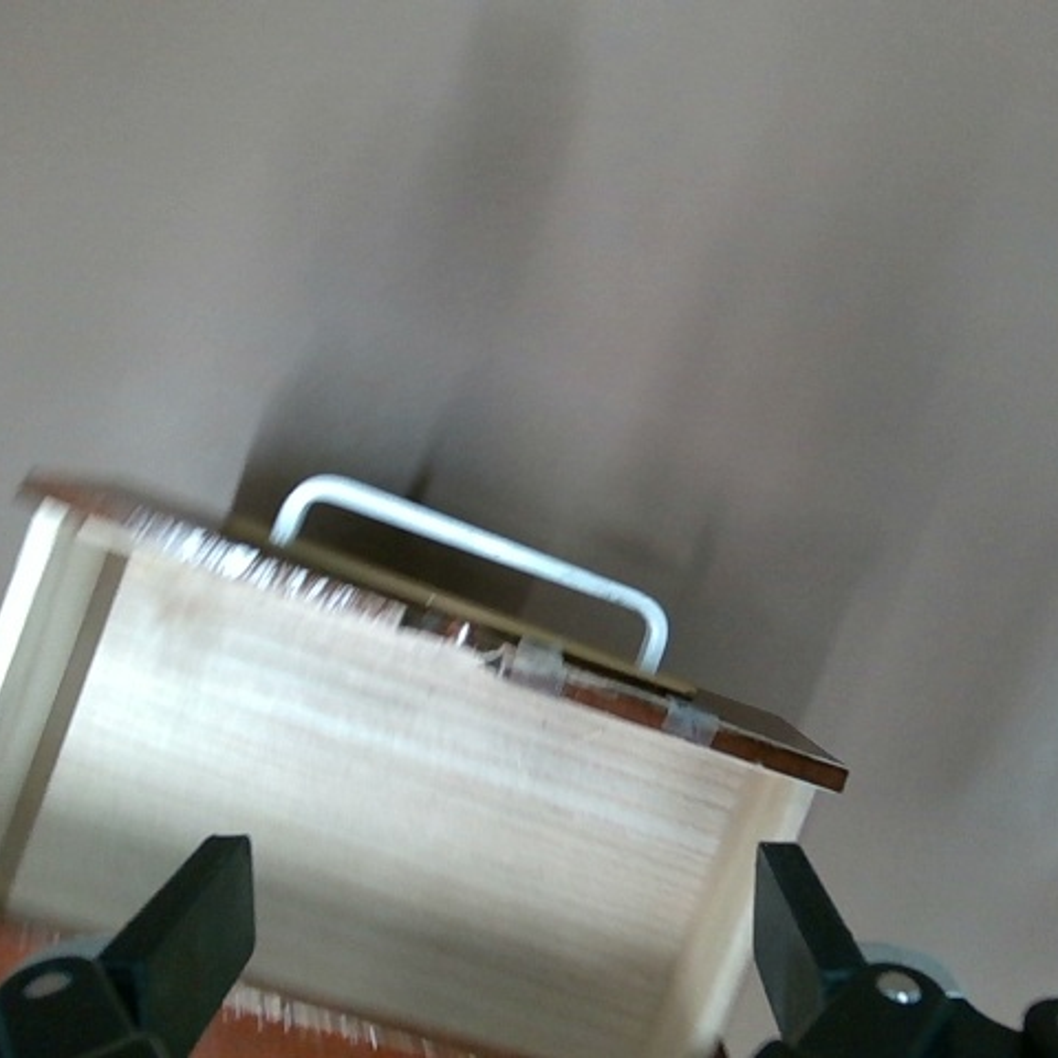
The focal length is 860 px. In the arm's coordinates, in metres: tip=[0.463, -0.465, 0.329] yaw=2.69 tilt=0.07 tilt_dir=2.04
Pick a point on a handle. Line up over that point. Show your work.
Handle: pixel (329, 490)
Going straight down, the gripper lands at: (507, 645)
Offset right in the picture ≈ -0.076 m
Offset up in the picture ≈ 0.058 m
Picture right, in the arm's axes = (cos(yaw), sin(yaw)) = (cos(2.69), sin(2.69)) = (-0.900, 0.436)
Picture up, in the arm's axes = (-sin(yaw), cos(yaw)) = (-0.436, -0.900)
Move = offset right × picture right + offset up × picture up = -0.076 × (-0.900, 0.436) + 0.058 × (-0.436, -0.900) = (0.043, -0.085) m
Target = tip + move = (0.463, -0.465) + (0.043, -0.085) = (0.506, -0.550) m
Distance to move = √(0.043² + (-0.085)²) = 0.095 m
Lined up before moving (within 0.02 m)? 0.095 ≥ 0.02, so no
